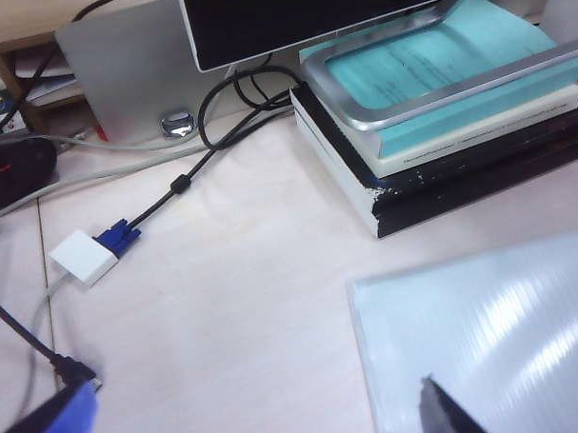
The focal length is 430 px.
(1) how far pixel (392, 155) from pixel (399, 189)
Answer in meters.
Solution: 0.034
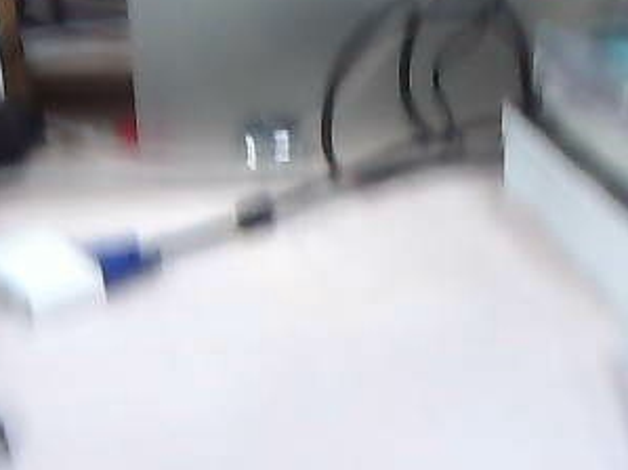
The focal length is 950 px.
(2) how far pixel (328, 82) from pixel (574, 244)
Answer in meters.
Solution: 0.196
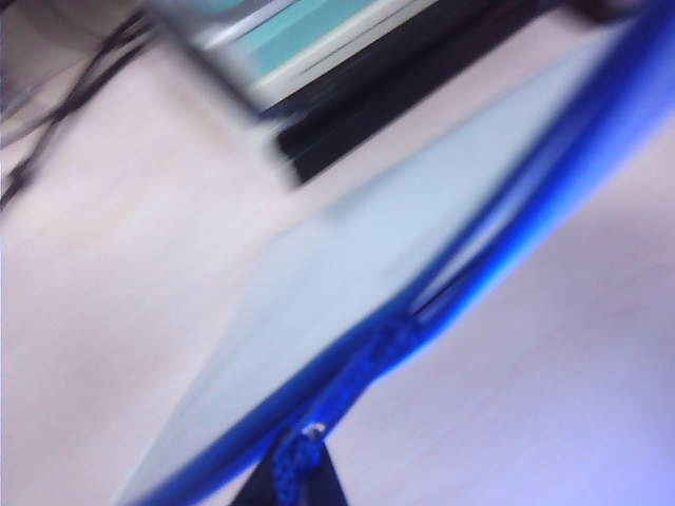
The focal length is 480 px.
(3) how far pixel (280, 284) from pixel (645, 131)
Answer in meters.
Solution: 0.283
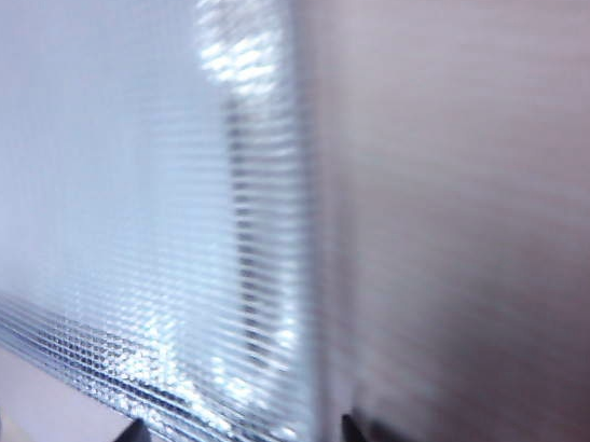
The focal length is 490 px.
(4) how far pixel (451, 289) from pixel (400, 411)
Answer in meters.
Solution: 0.029
